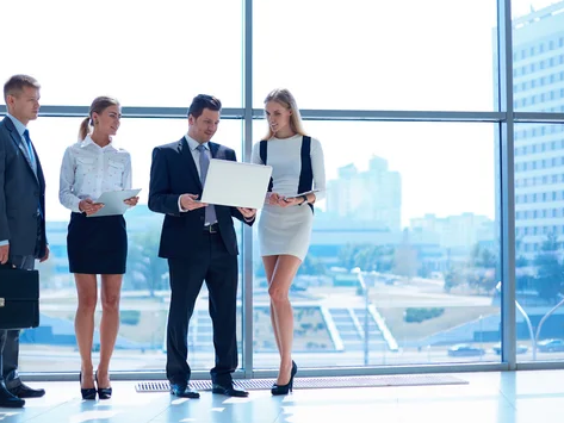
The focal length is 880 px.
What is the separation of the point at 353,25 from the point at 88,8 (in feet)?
4.89

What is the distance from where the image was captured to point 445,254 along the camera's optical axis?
5120mm

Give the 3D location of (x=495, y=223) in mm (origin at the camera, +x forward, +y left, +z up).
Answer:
(5159, -1247, -70)

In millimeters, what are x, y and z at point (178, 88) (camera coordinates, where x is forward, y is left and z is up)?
(4844, 574, 679)

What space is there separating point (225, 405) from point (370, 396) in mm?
734

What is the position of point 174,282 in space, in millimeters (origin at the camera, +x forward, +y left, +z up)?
(4236, 518, -346)

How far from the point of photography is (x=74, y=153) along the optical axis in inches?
165

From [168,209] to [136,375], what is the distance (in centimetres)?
116

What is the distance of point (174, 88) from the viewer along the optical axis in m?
4.84

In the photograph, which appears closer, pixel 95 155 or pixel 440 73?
pixel 95 155

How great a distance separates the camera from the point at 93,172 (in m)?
4.17

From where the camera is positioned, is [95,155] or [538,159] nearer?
[95,155]

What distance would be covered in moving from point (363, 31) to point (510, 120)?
993mm

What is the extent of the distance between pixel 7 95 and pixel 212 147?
1000 millimetres

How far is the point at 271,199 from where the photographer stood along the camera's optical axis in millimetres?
4210

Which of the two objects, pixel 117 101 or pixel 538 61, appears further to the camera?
pixel 538 61

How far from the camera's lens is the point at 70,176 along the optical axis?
13.7ft

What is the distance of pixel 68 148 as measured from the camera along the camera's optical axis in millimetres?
4201

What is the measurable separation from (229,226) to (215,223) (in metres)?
0.08

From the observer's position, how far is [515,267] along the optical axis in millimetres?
5120

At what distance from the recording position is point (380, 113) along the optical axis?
4.97m
